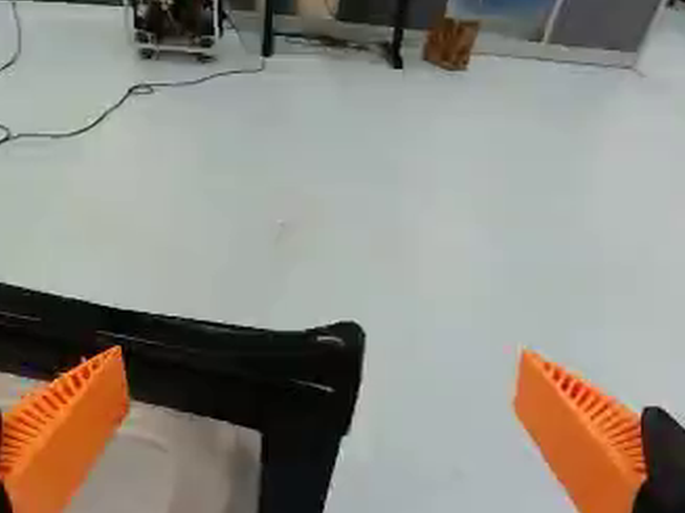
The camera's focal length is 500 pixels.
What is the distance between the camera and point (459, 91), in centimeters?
About 323.8 cm.
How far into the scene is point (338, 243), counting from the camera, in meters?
Around 1.688 m.
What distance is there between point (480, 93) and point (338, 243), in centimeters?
About 207.9 cm.
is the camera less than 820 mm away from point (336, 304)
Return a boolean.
false
